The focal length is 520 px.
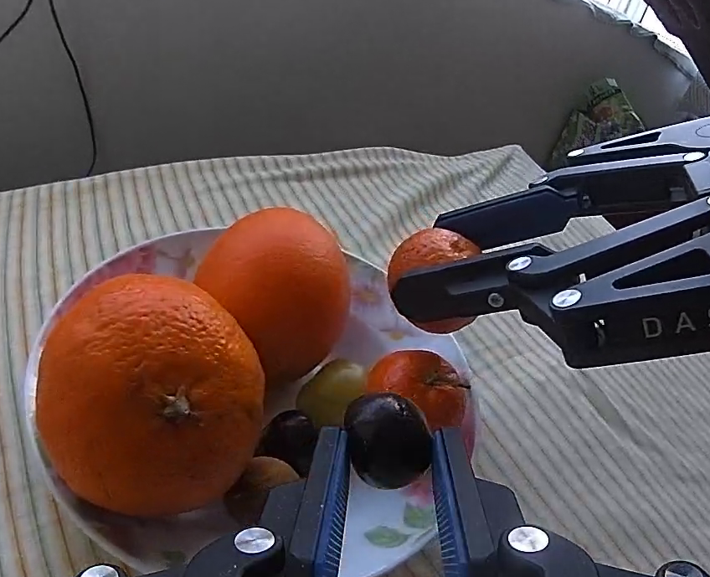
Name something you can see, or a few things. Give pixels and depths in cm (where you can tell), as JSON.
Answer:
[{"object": "flowered plate", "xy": [393, 529], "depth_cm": 15.5}, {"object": "green grape", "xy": [331, 387], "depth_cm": 18.8}, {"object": "dark plum", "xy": [389, 441], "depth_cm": 11.0}, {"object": "small mandarin", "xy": [431, 257]}]

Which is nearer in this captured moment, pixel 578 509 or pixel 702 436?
pixel 578 509

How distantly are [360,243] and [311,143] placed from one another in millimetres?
338

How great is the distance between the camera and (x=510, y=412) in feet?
0.797

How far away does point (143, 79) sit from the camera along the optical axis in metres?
0.463

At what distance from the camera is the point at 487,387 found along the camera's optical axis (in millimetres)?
253

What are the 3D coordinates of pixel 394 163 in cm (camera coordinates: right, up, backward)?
(3.1, 10.1, -40.6)

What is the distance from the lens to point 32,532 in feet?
0.463

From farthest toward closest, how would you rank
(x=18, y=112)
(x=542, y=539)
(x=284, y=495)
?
1. (x=18, y=112)
2. (x=284, y=495)
3. (x=542, y=539)

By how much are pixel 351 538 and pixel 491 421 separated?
4.25 inches

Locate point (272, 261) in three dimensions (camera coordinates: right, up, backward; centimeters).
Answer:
(-3.0, 1.0, -18.3)

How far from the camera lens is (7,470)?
0.511ft

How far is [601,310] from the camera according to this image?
0.102m

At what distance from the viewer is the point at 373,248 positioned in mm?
322

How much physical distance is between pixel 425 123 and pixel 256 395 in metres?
0.607

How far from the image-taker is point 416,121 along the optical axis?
2.201 feet

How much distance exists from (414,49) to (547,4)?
9.02 inches

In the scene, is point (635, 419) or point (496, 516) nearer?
point (496, 516)
